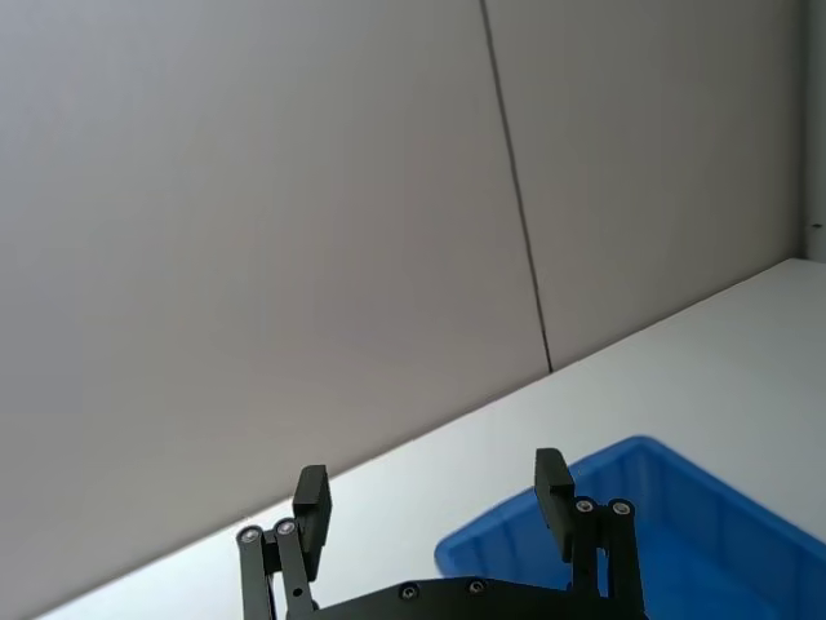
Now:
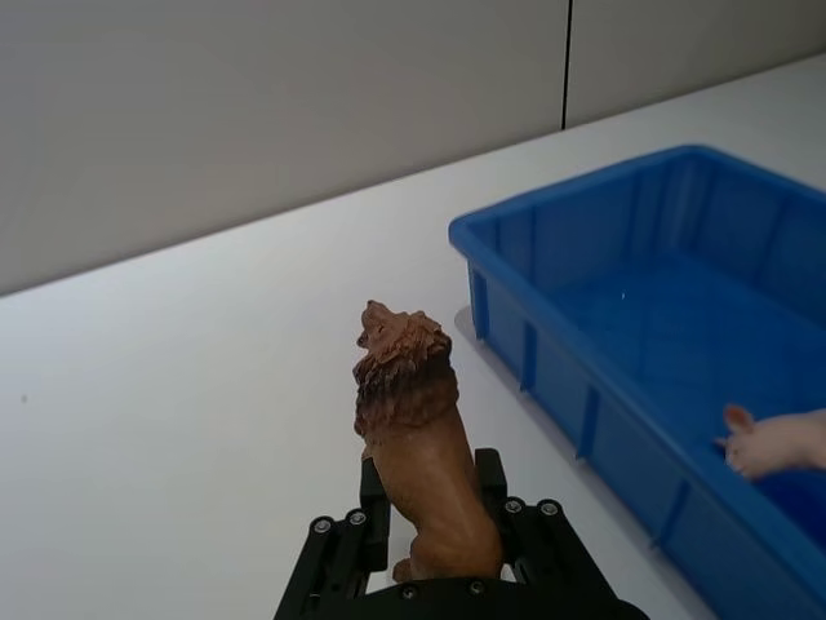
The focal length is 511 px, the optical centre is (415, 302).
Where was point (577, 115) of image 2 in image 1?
[562, 357]
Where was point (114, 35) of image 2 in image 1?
[174, 383]
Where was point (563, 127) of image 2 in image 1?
[552, 370]
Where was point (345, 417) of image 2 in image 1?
out of view
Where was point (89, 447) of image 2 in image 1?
out of view
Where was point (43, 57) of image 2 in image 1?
[123, 409]
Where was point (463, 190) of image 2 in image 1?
[465, 455]
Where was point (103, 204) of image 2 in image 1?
[161, 508]
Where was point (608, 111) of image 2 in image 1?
[591, 349]
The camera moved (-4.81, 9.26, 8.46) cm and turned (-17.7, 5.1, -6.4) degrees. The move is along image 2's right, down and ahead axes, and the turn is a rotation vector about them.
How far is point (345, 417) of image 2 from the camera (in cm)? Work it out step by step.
Match in image 1: out of view, so can't triangulate
Estimated depth ≈ 26.9 cm
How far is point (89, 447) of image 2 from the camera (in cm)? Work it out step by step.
Match in image 1: out of view, so can't triangulate
Estimated depth ≈ 26.8 cm
